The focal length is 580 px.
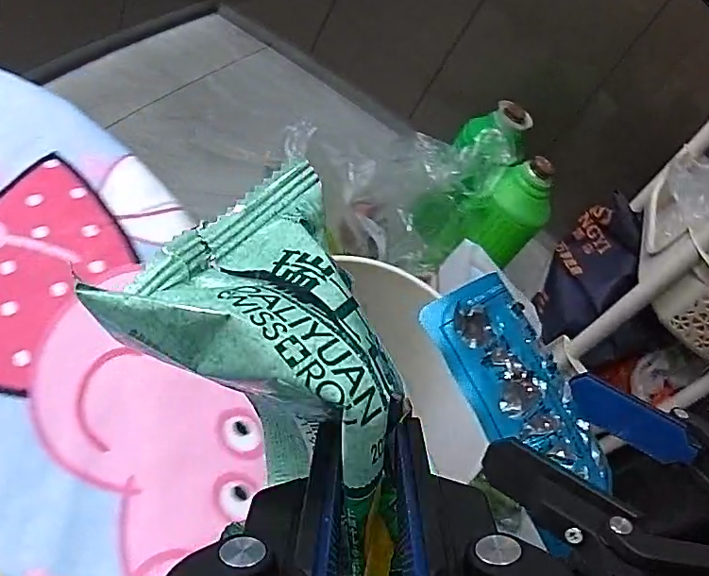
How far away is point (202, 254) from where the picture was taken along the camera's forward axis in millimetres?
113

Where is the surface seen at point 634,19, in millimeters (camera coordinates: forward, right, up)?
(938, 534, 522)

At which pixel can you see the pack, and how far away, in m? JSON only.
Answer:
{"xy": [512, 368], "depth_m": 0.187}

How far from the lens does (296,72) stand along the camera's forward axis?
1.383 m

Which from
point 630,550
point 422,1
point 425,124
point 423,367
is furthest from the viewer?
point 425,124

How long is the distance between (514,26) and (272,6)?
2.008 ft

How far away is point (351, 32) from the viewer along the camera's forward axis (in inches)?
50.18

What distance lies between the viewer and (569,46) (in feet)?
3.414

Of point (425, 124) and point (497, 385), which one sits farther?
point (425, 124)

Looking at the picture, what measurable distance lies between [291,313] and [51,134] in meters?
0.239

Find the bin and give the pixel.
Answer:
(441, 387)

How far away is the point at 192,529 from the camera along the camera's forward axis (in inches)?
7.74

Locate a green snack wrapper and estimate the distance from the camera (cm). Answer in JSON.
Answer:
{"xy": [252, 321], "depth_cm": 10.5}

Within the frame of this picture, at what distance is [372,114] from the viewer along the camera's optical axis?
1.387 meters

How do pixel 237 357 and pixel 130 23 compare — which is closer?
pixel 237 357

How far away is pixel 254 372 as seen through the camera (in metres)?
0.105

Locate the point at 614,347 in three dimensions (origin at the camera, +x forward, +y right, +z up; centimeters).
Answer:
(86.2, 41.5, -9.3)

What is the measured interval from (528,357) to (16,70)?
1130 millimetres

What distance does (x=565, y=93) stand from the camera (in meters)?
1.108

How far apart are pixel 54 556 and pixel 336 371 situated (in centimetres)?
14.5
